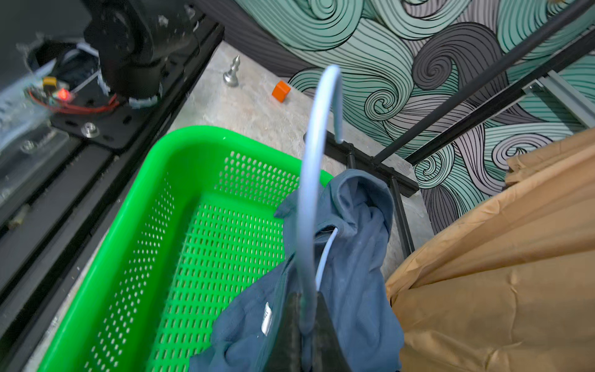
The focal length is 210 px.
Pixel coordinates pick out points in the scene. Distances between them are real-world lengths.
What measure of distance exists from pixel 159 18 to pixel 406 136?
49.3cm

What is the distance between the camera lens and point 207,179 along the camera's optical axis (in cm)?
27.8

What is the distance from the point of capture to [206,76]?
1.369 ft

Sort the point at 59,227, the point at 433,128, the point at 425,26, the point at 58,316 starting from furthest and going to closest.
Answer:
1. the point at 433,128
2. the point at 425,26
3. the point at 59,227
4. the point at 58,316

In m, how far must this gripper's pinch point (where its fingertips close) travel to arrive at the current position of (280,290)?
0.097

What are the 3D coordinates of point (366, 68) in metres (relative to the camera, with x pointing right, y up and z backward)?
(0.167, 0.285, -0.554)

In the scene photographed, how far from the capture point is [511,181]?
0.359 metres

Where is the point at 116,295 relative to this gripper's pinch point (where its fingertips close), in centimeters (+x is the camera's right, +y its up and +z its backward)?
(-13.8, -2.6, -5.9)

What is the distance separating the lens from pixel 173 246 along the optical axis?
24.4cm

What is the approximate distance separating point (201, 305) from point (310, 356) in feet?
0.746

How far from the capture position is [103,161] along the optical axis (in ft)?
0.826

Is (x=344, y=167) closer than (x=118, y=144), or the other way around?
(x=118, y=144)

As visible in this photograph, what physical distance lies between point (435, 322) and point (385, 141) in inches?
22.13

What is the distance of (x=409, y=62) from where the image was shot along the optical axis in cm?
53.8

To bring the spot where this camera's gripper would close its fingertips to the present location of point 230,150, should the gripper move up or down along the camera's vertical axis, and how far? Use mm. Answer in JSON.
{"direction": "up", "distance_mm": 89}

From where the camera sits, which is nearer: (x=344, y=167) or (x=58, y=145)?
(x=58, y=145)

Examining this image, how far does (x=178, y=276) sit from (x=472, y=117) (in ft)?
2.715

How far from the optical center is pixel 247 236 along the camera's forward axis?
30.8 centimetres

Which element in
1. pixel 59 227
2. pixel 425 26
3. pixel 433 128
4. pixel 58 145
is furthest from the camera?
pixel 433 128

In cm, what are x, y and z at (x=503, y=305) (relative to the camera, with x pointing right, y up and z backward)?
(20.9, -11.8, -21.7)

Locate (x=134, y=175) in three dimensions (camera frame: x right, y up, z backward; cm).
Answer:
(-22.2, 1.1, -27.4)

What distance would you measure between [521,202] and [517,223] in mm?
42

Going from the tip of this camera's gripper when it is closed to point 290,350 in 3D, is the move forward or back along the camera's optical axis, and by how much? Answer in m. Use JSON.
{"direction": "back", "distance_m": 0.032}

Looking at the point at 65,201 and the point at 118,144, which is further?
the point at 118,144

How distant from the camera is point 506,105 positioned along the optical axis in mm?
591

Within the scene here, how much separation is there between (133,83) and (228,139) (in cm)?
14.2

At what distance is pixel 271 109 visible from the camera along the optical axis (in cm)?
48.3
